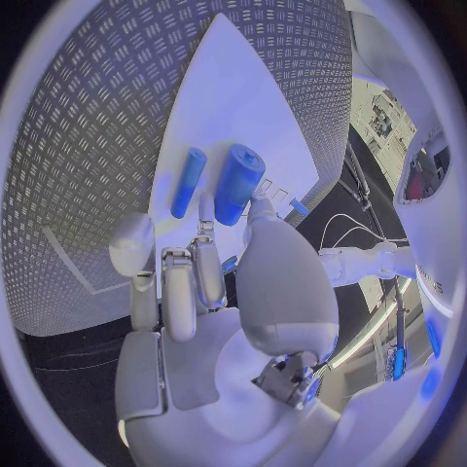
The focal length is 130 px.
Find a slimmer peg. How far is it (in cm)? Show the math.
Position in the image: (187, 181)
Opposite edges: (175, 216), (200, 150)
Size in the image = √((200 − 175)² + (216 − 150)²) = 71 px
True size ≈ 4.9 cm
Distance from the camera = focal length × true size ÷ size in the image = 130 × 4.9 ÷ 71 = 9.0 cm
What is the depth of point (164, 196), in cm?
10.2
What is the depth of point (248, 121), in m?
0.093
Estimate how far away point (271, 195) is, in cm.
17.3
